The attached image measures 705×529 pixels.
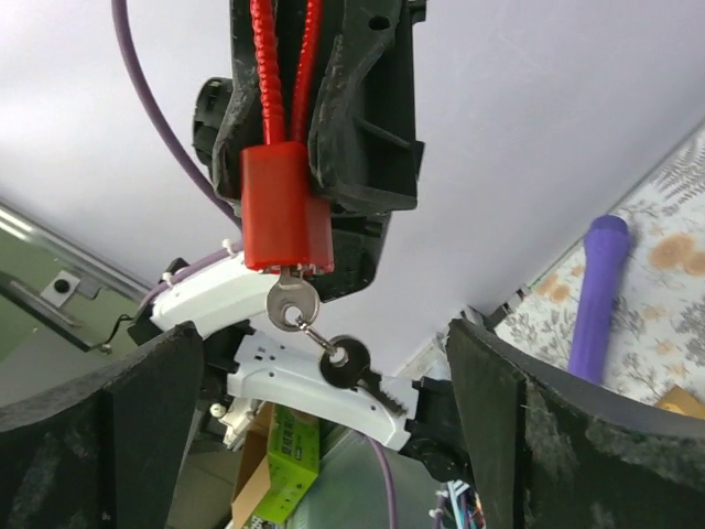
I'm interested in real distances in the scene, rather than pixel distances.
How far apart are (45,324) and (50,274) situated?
0.17m

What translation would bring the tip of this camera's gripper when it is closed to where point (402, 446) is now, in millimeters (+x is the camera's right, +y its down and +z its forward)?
(60, 169, 344)

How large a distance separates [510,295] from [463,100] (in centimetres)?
33.3

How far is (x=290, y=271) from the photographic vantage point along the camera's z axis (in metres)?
0.12

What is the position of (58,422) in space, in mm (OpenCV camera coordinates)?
(-44, 24, 69)

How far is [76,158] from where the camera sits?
682mm

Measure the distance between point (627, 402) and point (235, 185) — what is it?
0.317 ft

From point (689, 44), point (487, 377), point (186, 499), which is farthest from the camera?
point (186, 499)

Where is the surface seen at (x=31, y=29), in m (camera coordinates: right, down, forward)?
(-0.421, -0.309, 0.600)

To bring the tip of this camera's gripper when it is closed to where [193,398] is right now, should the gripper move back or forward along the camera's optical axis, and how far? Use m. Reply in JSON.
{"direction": "back", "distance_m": 0.018}

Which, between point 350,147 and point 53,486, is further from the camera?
point 350,147

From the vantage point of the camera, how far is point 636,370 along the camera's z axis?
49.1cm

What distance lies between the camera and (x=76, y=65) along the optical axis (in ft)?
2.04

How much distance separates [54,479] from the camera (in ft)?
0.21

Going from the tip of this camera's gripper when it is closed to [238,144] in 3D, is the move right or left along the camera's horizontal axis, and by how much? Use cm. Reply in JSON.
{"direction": "left", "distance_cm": 2.1}

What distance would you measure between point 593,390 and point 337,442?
89.6 cm

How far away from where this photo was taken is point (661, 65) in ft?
2.15

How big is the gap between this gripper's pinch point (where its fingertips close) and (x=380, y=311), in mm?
680

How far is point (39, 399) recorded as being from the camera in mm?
84

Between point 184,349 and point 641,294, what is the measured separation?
0.55 meters

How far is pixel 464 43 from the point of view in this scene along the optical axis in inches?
25.02

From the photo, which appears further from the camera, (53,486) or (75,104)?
(75,104)

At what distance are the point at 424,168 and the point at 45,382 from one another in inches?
85.94

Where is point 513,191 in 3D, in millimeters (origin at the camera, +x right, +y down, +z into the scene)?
(241, -110, 729)

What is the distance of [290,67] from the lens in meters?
0.17

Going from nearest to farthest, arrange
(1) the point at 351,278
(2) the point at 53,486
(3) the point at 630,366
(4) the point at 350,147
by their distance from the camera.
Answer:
(2) the point at 53,486
(4) the point at 350,147
(1) the point at 351,278
(3) the point at 630,366

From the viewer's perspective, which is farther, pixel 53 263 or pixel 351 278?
pixel 53 263
